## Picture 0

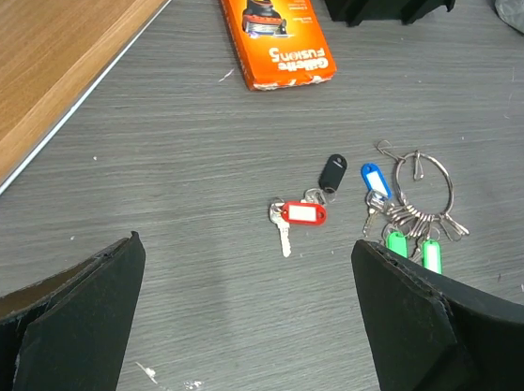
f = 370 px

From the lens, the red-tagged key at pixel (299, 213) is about 362 mm away.
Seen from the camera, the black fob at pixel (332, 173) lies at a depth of 388 mm.
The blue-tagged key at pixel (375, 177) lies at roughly 405 mm from the camera.
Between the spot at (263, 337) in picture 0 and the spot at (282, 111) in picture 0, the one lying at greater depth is the spot at (282, 111) in picture 0.
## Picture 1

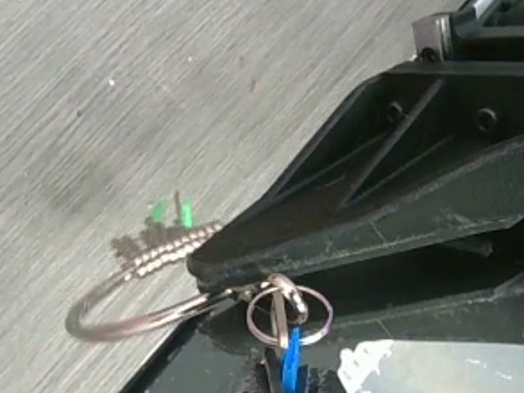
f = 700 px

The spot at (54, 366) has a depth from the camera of 396 mm.
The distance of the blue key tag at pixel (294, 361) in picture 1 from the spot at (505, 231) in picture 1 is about 71 mm.
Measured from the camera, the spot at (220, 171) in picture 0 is 356 mm away.
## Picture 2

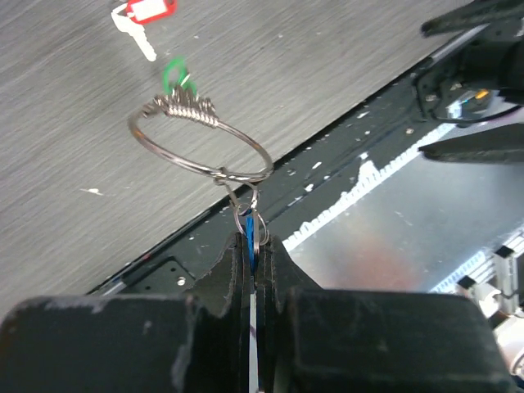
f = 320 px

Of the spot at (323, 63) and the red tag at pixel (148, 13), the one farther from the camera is the spot at (323, 63).
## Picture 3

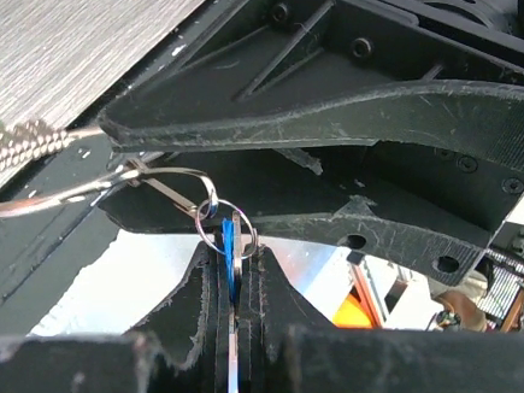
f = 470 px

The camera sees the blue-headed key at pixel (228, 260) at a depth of 117 mm.
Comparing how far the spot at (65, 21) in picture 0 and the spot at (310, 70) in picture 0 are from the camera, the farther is the spot at (310, 70) in picture 0.
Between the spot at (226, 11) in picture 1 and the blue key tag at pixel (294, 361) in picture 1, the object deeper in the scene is the spot at (226, 11) in picture 1.
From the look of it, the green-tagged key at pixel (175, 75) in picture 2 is 335 mm from the camera.
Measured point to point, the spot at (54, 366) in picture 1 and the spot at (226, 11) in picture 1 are 230 mm apart.
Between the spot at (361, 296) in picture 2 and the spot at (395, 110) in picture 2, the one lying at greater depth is the spot at (395, 110) in picture 2.
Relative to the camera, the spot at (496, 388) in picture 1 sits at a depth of 562 mm.
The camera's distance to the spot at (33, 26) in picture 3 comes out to 333 mm.
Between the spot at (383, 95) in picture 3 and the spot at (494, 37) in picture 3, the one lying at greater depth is the spot at (494, 37) in picture 3.
